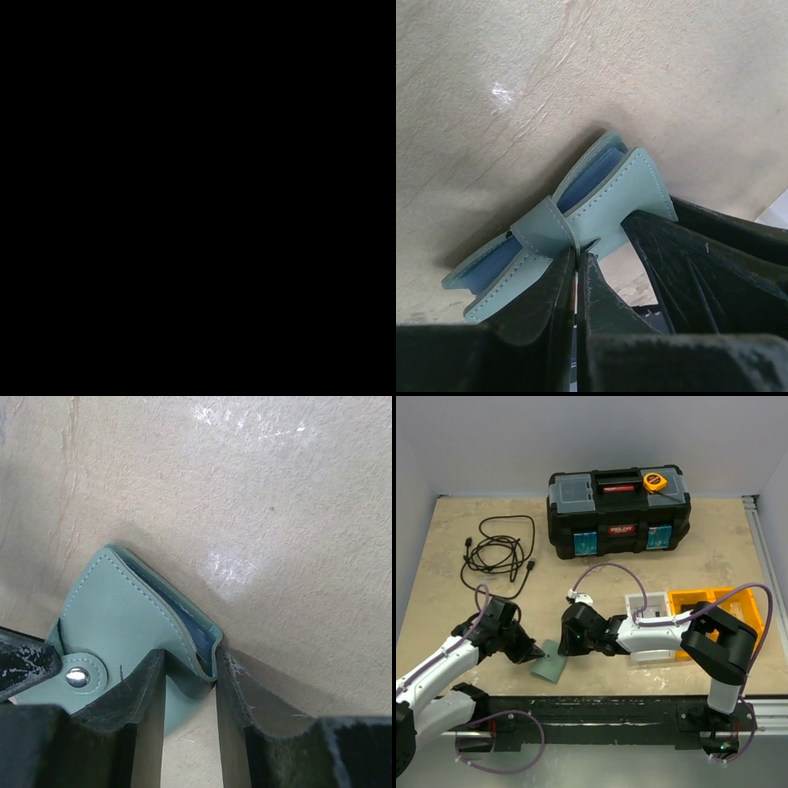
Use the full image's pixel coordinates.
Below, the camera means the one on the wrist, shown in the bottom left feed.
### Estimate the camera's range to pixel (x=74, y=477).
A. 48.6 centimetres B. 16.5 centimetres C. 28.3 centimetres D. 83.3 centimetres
B

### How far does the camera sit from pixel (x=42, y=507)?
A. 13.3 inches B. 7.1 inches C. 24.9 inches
B

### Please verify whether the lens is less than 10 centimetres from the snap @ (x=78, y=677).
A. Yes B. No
B

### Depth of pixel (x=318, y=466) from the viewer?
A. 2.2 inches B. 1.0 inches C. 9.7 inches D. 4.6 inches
D

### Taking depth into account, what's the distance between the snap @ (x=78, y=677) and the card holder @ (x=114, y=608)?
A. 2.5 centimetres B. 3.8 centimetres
B

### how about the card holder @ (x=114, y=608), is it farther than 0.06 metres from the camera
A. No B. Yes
B

